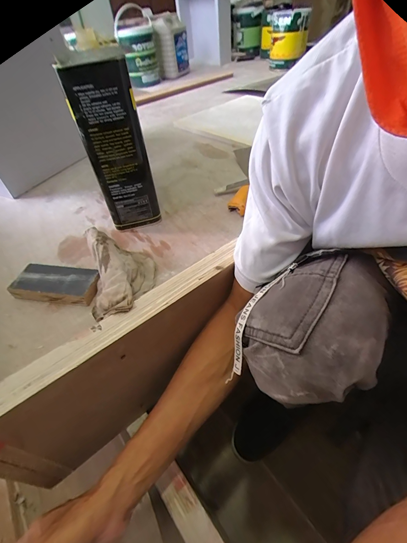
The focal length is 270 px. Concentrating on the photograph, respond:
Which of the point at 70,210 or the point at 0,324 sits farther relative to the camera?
the point at 70,210

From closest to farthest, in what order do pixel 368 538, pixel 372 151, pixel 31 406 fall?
pixel 372 151 → pixel 368 538 → pixel 31 406

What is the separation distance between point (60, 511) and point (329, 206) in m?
0.398

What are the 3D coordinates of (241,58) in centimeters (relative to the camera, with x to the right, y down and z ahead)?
(25.0, -140.9, 176.5)

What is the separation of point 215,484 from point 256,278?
0.446 metres

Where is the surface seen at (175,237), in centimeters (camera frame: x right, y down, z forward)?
(-4.9, -5.8, 46.1)

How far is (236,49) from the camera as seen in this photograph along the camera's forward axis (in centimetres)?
179.0

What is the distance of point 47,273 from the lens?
1.309 ft

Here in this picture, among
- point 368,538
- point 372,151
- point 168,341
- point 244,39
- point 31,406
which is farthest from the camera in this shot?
point 244,39

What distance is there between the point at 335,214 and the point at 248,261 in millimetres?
104

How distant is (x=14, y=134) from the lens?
427 mm

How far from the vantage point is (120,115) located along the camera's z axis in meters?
0.367

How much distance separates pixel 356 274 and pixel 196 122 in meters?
0.837

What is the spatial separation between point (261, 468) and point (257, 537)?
0.324ft

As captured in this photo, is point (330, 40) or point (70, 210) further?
point (70, 210)

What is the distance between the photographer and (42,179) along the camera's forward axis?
66.6 cm

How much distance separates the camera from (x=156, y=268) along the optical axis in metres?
0.408

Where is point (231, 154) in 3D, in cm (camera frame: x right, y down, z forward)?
(7.1, -29.5, 67.3)

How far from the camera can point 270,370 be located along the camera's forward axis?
8.67 inches

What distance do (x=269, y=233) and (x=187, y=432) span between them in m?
0.250

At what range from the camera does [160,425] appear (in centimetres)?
31.2

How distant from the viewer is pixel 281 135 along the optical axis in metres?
0.233

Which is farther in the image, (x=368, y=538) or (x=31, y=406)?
(x=31, y=406)
